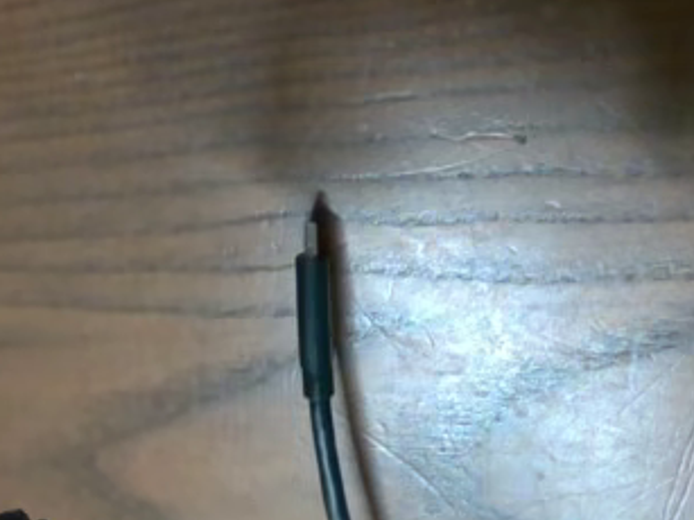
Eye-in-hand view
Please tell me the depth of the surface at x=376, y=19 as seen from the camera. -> 13.4 cm.
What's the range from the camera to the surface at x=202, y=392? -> 17.4 cm.
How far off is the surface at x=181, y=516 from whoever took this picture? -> 19.0 cm.
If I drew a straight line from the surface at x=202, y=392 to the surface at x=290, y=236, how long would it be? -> 4.7 cm.
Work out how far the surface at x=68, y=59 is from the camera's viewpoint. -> 15.0 cm.
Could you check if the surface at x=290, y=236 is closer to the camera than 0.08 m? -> No.
